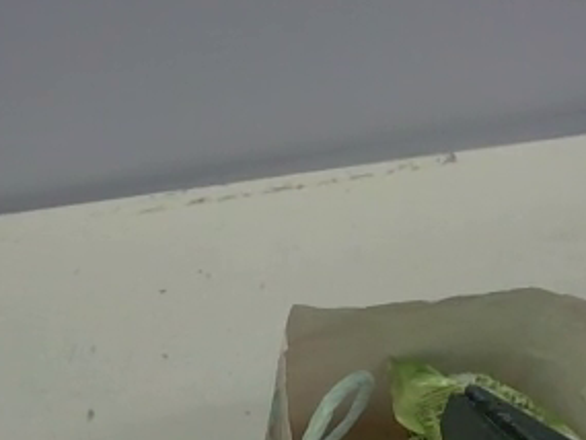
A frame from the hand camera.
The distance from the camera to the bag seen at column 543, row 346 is 34.4 cm.
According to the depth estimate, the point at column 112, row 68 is 60.3 cm from the camera.
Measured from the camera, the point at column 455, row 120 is 73.8 cm away.
